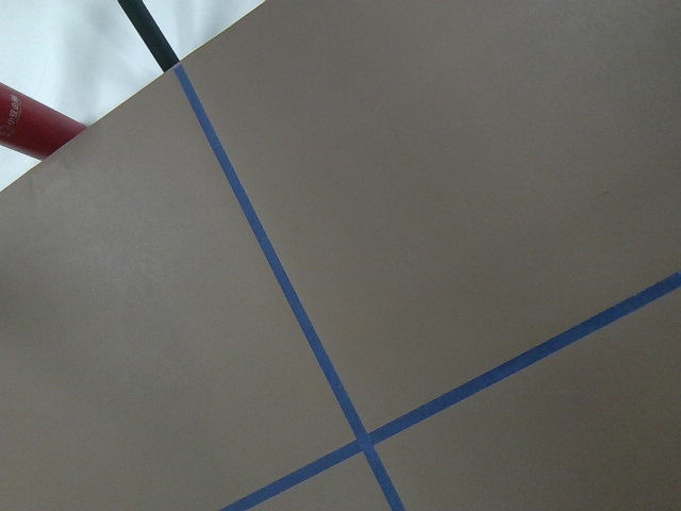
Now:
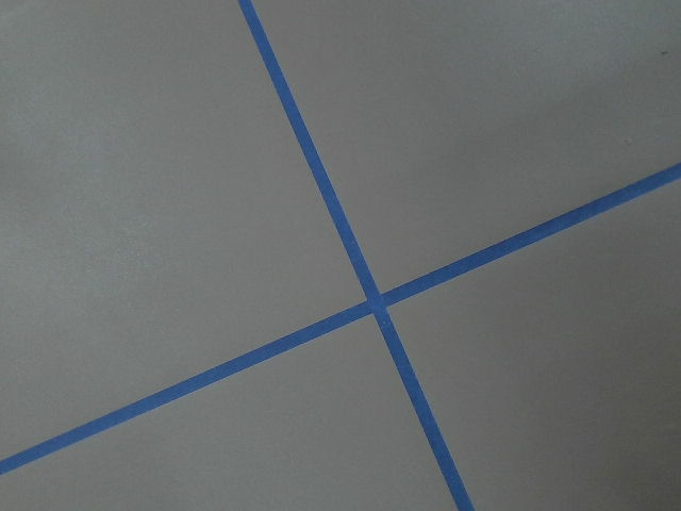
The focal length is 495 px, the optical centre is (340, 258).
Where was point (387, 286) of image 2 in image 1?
[373, 426]
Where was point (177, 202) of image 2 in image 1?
[189, 356]
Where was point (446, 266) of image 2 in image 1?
[423, 405]
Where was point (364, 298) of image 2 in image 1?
[354, 437]
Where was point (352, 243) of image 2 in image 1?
[339, 387]
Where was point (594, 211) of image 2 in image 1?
[553, 348]
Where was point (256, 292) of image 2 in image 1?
[262, 434]
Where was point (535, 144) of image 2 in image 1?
[493, 287]
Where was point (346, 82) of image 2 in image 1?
[321, 240]
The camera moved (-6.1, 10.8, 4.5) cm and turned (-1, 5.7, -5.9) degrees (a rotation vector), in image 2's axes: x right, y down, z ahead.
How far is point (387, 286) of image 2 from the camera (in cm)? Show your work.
Match in image 1: (373, 426)
Lens distortion: small
Without the rotation = (373, 426) rotated by (1, -5.7, 5.9) degrees = (307, 416)
Shift in y = 416 - 286 = 130 px
Pixels from centre = 416 - 258 = 158 px
Depth = (focal length × move down - pixels from centre × move ahead) / shift = (495 × 10.8 - 158 × 4.5) / 130 = (5346 - 711) / 130 = 4635 / 130 = 35.7 cm
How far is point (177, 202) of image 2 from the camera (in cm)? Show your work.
Match in image 1: (189, 356)
Lens distortion: small
Without the rotation = (189, 356) rotated by (1, -5.7, 5.9) degrees = (125, 331)
Shift in y = 331 - 202 = 129 px
Pixels from centre = 331 - 258 = 73 px
Depth = (focal length × move down - pixels from centre × move ahead) / shift = (495 × 10.8 - 73 × 4.5) / 129 = (5346 - 328.5) / 129 = 5017.5 / 129 = 38.9 cm
